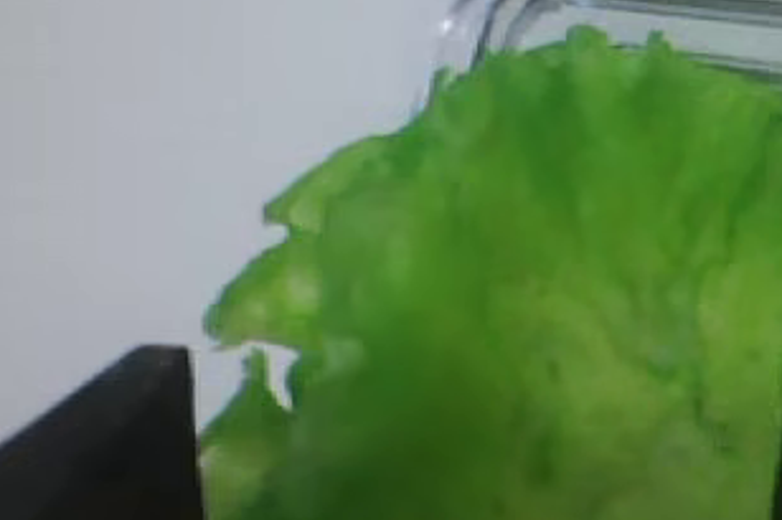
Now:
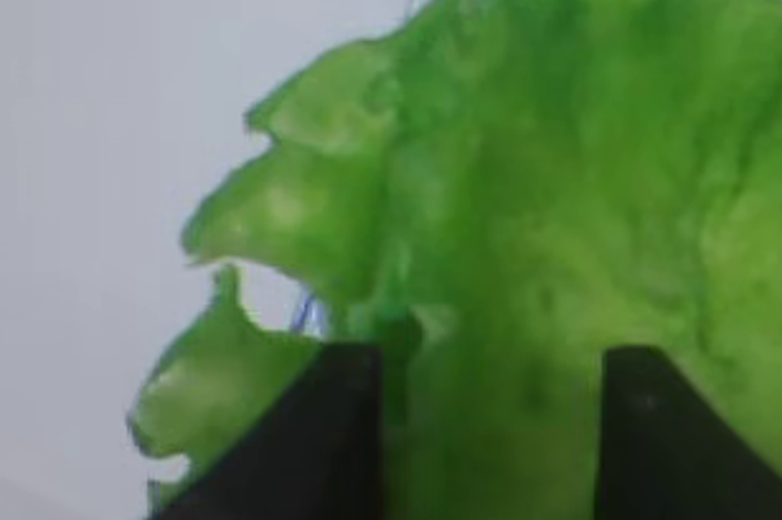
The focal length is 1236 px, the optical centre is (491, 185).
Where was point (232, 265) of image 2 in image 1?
[258, 349]
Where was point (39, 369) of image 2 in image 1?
hidden
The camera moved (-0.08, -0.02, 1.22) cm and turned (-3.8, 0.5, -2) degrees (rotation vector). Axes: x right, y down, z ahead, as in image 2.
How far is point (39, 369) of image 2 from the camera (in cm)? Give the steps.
Match in image 1: hidden, so can't triangulate
Depth ≈ 27.5 cm
